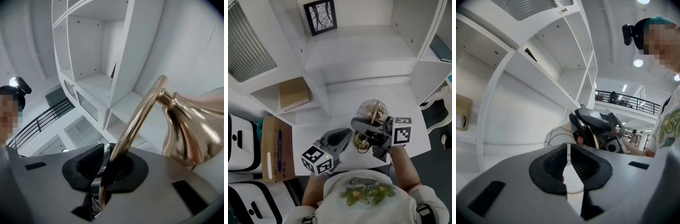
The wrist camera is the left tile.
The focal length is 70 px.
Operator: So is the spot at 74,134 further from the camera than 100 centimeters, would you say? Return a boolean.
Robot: true
